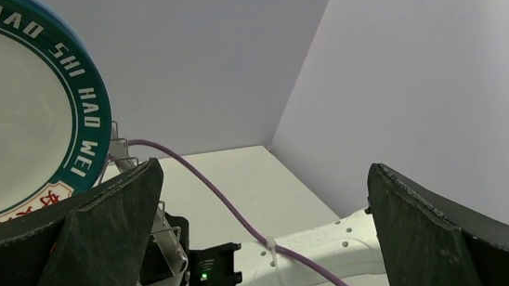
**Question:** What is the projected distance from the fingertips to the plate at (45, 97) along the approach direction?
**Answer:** Approximately 11.3 cm.

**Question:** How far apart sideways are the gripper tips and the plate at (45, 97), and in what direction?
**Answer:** Maybe 17.8 cm left.

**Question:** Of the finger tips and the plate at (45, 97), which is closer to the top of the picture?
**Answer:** The plate at (45, 97) is closer to the top edge than the finger tips.

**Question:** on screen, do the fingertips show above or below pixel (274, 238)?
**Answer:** The fingertips appear above pixel (274, 238) in the image.

